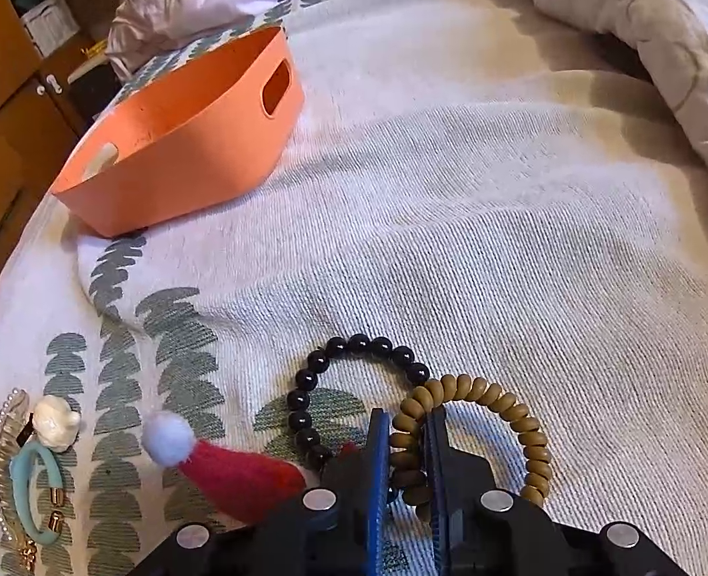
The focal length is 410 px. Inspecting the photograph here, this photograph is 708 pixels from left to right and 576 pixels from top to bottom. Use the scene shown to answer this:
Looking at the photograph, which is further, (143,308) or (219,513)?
(143,308)

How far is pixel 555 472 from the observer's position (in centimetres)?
11.9

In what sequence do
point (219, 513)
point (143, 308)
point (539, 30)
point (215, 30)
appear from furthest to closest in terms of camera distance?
point (215, 30)
point (539, 30)
point (143, 308)
point (219, 513)

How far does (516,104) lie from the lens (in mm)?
226

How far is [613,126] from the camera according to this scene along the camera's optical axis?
204 mm

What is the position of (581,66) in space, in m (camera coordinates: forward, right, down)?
(0.260, 0.173, -0.182)

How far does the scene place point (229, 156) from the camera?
22.5 centimetres

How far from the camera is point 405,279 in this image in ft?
0.571

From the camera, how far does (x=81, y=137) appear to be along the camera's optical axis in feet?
4.133

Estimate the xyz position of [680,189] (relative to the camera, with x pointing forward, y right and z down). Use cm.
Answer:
(16.3, 16.8, -5.7)

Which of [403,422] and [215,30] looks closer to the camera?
[403,422]

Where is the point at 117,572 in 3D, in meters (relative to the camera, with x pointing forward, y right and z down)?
(0.139, -0.120, 0.130)

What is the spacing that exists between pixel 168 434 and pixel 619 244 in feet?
0.609

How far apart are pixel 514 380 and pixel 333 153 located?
16.9 cm

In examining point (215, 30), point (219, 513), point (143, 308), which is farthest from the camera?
point (215, 30)

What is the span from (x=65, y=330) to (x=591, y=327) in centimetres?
32.9

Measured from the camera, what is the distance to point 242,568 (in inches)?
2.54

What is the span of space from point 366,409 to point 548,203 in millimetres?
123

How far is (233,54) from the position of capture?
0.935ft

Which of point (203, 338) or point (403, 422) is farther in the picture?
point (203, 338)

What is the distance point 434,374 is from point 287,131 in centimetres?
19.1

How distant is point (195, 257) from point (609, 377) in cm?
22.2

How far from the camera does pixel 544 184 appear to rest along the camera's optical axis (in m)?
0.185
